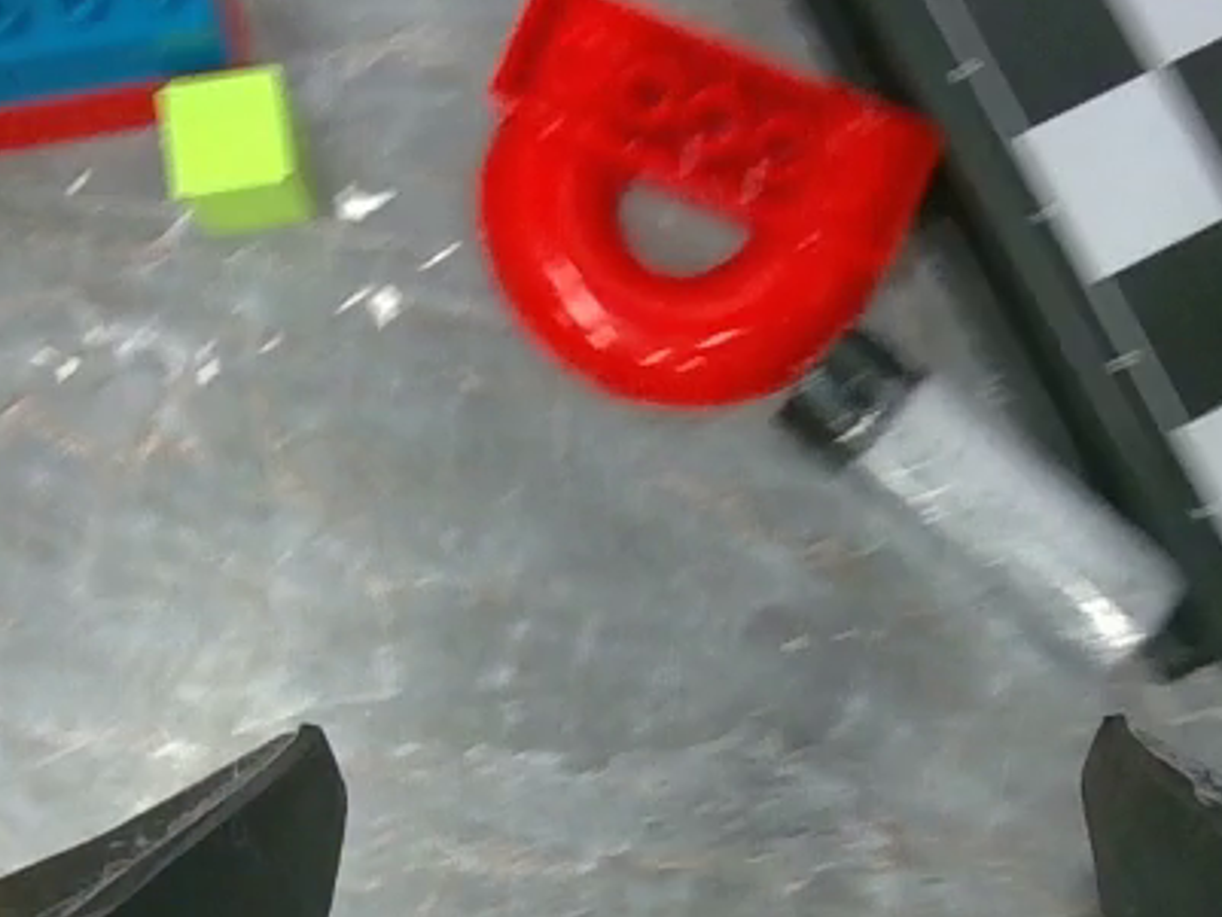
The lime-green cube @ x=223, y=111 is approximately 2.9 centimeters in width.
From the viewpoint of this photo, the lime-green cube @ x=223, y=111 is 27.9 centimeters away.
